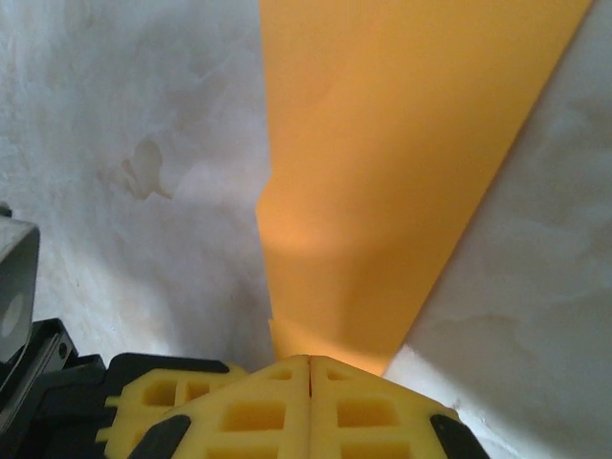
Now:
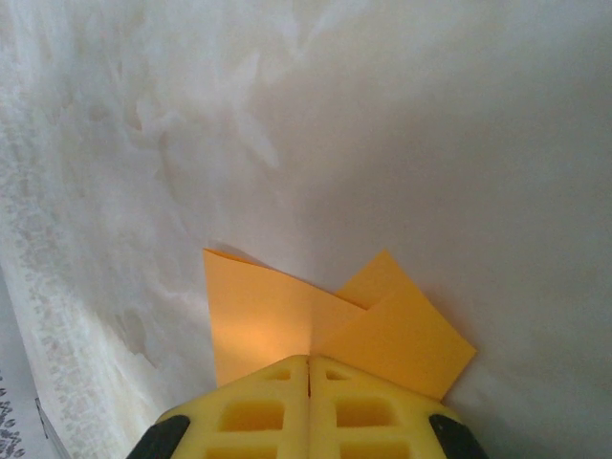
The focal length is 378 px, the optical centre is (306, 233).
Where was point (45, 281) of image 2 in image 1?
[31, 179]
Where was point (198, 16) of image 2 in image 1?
out of view
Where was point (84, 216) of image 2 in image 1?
[91, 51]
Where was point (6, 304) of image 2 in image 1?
out of view
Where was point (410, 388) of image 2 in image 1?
moved
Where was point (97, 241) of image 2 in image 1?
[106, 74]
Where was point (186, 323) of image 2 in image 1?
[221, 105]
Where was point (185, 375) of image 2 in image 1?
[212, 180]
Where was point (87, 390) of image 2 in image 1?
[76, 293]
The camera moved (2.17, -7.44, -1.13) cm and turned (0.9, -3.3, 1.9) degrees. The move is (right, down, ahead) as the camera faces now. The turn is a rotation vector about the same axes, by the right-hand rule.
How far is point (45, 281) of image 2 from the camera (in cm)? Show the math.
Same point in image 1: (31, 179)
Lens distortion: small
Corrected for the turn = (31, 179) rotated by (-0.9, 3.3, -1.9) degrees = (62, 195)
Shift in y = 195 − 281 = -86 px
Pixels from centre = 195 − 233 = -38 px
Depth = (focal length × move down − pixels from centre × move ahead) ÷ shift = (378 × (-7.44) − (-38) × (-1.13)) ÷ (-86) = (-2812.32 − 42.94) ÷ (-86) = -2855.26 ÷ (-86) = 33.2 cm
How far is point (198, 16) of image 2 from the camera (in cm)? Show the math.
Same point in image 1: out of view, so can't triangulate
Estimated depth ≈ 9.4 cm
